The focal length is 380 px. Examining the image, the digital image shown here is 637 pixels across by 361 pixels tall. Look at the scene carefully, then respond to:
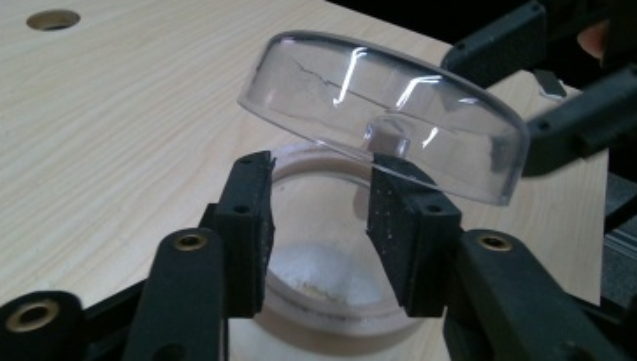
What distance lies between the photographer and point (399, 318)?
10.9 centimetres

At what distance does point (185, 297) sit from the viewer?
5.9cm

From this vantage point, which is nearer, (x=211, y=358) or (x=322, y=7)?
(x=211, y=358)

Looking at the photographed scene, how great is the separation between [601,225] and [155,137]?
1.073 feet

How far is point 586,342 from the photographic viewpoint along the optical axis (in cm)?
5.3

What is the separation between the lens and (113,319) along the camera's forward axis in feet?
0.208

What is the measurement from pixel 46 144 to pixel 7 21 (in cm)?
20.6

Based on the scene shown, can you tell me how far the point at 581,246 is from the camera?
263 mm

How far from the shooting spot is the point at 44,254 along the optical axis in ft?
0.652

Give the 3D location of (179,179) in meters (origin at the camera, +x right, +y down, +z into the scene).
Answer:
(-0.093, -0.001, 0.250)

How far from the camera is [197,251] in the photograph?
70 millimetres

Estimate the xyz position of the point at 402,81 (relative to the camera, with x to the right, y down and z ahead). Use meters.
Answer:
(0.019, -0.023, 0.088)

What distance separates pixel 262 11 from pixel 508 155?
1.370ft

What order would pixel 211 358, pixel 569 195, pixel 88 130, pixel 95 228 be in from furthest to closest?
pixel 569 195, pixel 88 130, pixel 95 228, pixel 211 358

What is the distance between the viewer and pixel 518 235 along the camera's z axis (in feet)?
0.855

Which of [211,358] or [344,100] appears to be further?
[344,100]

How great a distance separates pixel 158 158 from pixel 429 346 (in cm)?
20.7
